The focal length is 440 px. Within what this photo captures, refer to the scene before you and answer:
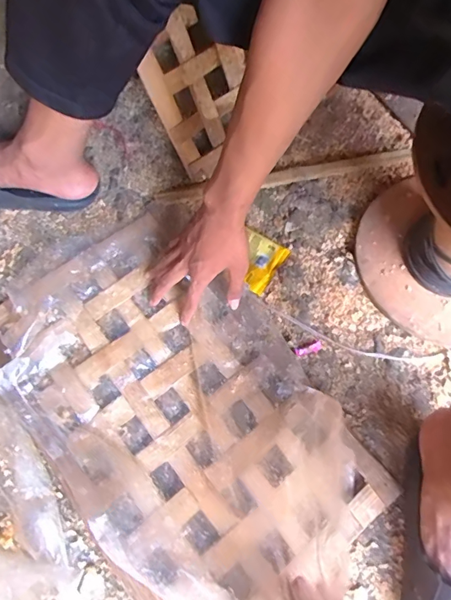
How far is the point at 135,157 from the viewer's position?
715 millimetres

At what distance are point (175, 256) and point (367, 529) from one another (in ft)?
1.35

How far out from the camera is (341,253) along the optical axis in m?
0.68

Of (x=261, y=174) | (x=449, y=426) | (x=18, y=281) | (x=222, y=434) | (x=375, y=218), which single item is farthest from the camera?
(x=375, y=218)

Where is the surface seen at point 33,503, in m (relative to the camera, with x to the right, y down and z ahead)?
(-0.223, 0.237, 0.505)

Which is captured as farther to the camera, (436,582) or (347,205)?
(347,205)

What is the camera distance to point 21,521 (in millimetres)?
499

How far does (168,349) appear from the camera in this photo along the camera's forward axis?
58.7 cm

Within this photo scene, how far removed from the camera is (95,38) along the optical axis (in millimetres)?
424

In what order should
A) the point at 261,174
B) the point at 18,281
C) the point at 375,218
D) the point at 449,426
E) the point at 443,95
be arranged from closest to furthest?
the point at 443,95 < the point at 261,174 < the point at 449,426 < the point at 18,281 < the point at 375,218

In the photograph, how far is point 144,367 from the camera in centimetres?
57.2

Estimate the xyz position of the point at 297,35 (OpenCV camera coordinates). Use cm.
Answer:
(5.2, -19.1, 31.3)

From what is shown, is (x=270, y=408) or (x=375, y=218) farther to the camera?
(x=375, y=218)

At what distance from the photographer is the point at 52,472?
21.25 inches

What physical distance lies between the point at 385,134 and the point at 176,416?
58.3cm

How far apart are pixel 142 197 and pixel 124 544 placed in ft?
1.57

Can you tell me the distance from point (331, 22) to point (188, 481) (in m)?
0.48

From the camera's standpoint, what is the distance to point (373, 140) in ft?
2.46

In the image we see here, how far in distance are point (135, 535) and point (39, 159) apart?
47.8cm

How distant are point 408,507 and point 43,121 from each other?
2.165ft

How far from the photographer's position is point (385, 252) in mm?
670

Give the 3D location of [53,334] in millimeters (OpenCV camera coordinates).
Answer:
(-226, 46, 571)
